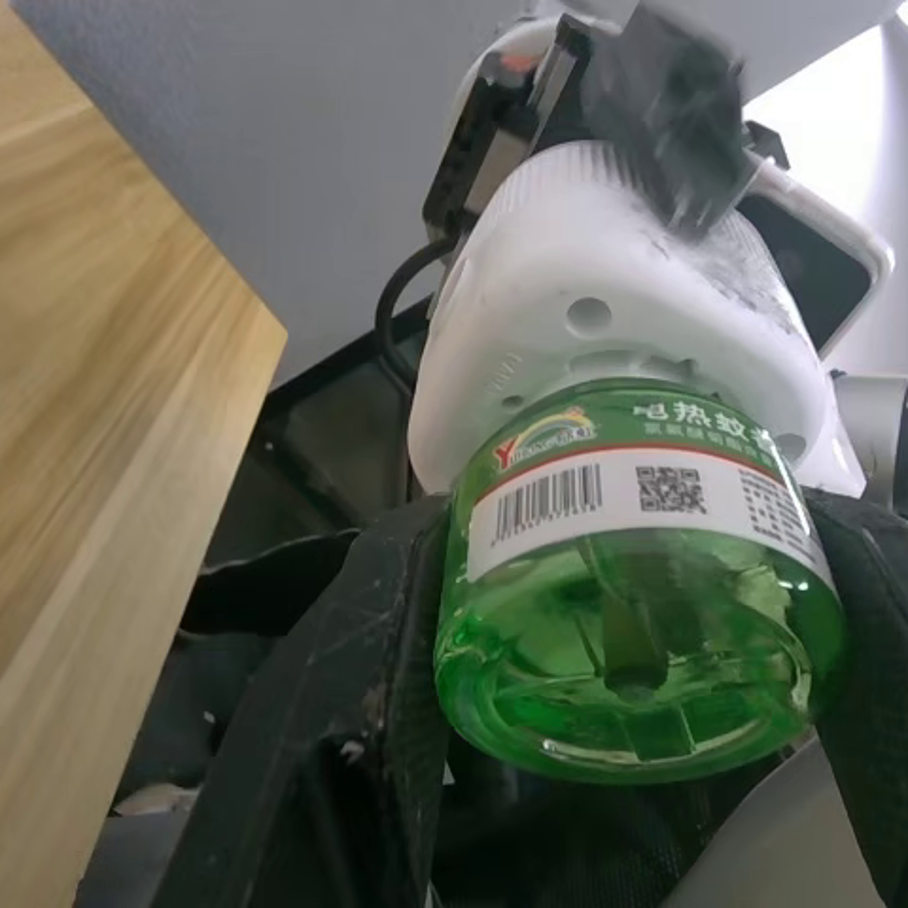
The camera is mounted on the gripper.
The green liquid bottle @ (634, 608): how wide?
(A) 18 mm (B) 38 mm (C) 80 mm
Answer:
B
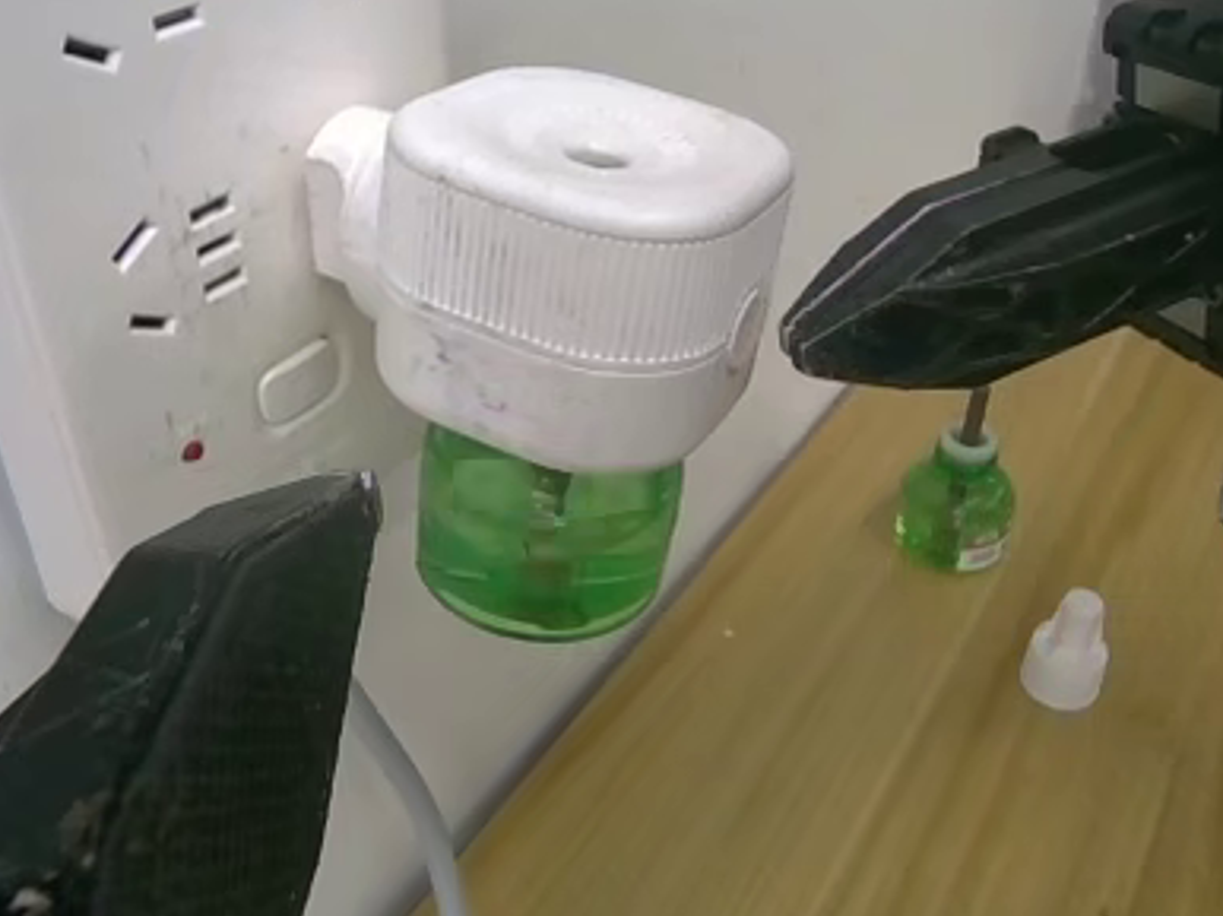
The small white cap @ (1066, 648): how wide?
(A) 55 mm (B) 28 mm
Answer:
B
